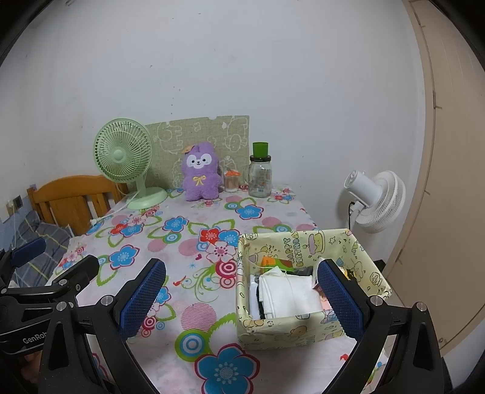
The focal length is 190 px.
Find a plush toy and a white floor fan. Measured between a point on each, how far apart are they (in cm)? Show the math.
Plush toy: at (202, 181), depth ≈ 62.7 cm
White floor fan: at (381, 196), depth ≈ 60.2 cm
Difference across the image ≈ 70.2 cm
Depth difference = 62.7 − 60.2 = 2.5 cm
Distance = √(difference across the image² + depth difference²) = √(70.2² + 2.5²) = 70.2 cm
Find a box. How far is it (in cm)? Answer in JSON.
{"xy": [303, 248], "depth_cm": 30.0}
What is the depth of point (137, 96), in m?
0.580
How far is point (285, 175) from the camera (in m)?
0.773
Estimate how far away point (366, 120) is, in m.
0.659
